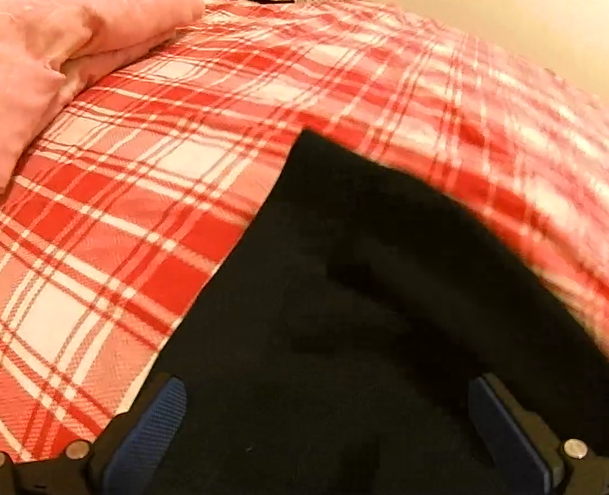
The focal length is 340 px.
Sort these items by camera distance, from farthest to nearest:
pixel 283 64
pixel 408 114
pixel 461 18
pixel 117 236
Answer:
pixel 461 18, pixel 283 64, pixel 408 114, pixel 117 236

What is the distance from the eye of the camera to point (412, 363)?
0.170 meters

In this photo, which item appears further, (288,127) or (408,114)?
(408,114)

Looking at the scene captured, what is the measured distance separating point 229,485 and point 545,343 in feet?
0.579

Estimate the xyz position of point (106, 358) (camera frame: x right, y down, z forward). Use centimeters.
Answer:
(-11.3, 6.0, 16.2)

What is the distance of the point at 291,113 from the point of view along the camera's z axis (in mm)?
332

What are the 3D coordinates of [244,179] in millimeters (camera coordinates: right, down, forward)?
(-47, -53, 259)

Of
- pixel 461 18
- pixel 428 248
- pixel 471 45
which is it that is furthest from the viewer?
pixel 461 18

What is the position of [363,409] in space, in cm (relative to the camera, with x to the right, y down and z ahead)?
(2.9, 8.0, 15.3)

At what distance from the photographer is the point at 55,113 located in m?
0.299

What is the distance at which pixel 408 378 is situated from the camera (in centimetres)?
16.5

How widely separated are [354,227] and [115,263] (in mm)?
155

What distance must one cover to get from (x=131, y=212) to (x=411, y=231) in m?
0.191

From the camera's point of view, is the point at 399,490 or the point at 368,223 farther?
the point at 368,223

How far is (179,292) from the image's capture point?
19.1 centimetres

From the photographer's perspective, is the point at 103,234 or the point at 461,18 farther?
the point at 461,18

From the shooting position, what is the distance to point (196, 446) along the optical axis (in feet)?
0.439

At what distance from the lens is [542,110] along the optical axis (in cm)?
53.0

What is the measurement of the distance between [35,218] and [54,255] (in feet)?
0.179

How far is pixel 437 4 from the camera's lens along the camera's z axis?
139.9cm

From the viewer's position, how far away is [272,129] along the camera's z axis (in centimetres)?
30.7

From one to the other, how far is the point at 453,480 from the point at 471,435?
0.028 m

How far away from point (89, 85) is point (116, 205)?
264 mm
